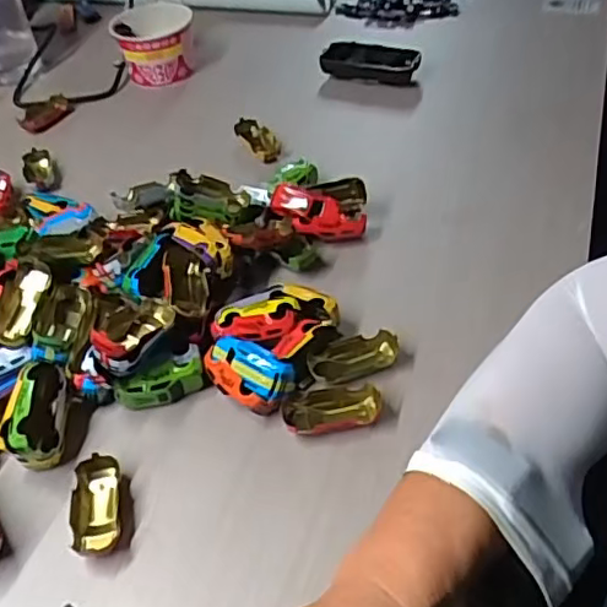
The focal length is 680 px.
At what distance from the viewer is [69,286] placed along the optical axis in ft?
1.735

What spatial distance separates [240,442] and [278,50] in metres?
0.514

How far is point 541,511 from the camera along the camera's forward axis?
335mm

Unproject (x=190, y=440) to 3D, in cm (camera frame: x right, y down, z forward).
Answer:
(-7.5, 9.2, 45.4)

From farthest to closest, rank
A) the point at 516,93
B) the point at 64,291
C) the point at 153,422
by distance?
1. the point at 516,93
2. the point at 64,291
3. the point at 153,422

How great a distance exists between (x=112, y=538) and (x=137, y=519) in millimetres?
24

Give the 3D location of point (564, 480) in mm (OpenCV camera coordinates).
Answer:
(134, 90, 351)

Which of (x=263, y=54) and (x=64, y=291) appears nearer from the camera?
(x=64, y=291)

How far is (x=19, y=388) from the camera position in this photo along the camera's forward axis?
44.0 cm

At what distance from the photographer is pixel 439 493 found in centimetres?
32.7

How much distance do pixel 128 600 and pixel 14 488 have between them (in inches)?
4.48

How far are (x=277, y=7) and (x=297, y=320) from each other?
0.470 m

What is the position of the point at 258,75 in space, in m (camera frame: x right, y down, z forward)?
(-0.055, -0.277, 0.828)

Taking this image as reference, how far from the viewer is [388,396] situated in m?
0.462

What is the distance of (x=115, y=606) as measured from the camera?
38.4cm

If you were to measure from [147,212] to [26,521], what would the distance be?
283mm

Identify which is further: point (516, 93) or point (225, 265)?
point (516, 93)

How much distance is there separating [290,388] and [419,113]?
379mm

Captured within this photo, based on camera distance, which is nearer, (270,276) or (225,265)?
(225,265)

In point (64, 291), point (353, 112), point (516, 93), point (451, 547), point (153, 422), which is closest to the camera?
point (451, 547)

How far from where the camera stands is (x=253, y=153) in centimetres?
67.3

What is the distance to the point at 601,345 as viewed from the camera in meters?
0.358

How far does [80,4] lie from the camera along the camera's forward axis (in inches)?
37.09
